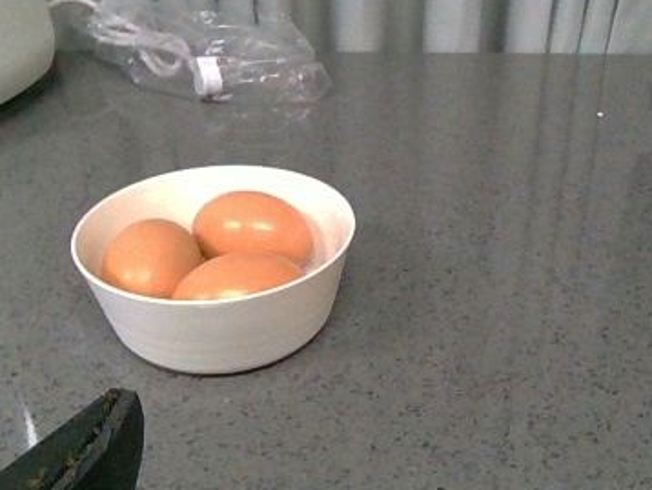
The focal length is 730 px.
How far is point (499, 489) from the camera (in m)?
0.24
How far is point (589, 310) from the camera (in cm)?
33.6
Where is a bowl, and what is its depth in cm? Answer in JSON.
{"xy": [248, 332], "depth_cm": 27.4}
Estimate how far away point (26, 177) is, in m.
0.46
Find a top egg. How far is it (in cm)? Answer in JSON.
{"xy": [241, 219], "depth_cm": 32.8}
